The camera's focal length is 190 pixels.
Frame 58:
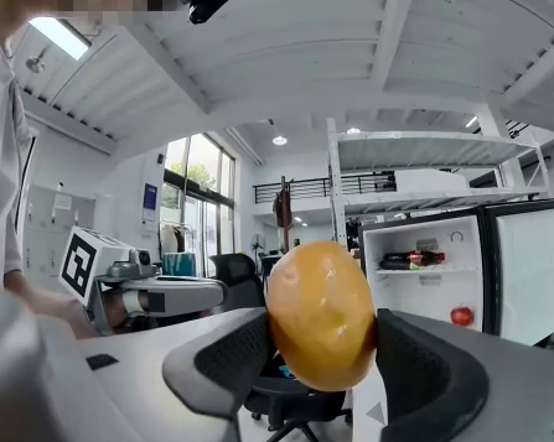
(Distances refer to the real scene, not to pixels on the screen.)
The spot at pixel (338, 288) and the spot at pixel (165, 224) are 434 centimetres apart.
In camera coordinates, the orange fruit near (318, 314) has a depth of 8 centimetres.
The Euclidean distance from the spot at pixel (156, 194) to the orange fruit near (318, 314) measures 421 centimetres.
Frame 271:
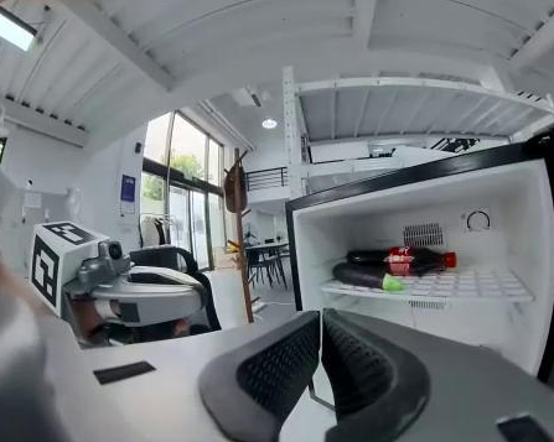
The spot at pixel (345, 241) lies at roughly 42 centimetres from the camera.
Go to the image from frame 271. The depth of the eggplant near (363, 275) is 30 centimetres.
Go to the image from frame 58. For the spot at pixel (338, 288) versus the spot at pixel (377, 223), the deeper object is the spot at pixel (377, 223).
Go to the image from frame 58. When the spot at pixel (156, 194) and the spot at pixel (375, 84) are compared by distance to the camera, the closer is the spot at pixel (375, 84).
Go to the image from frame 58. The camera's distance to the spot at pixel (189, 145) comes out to 461 centimetres.
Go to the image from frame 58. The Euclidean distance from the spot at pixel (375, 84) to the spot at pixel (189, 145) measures 452 centimetres.
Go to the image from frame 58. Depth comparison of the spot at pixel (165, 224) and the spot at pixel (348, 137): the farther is the spot at pixel (165, 224).
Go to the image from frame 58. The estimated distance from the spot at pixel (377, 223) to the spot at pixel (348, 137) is 70 centimetres.
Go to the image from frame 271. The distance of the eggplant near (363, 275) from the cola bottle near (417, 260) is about 11 centimetres.
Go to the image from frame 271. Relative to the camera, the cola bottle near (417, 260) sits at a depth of 28 centimetres.
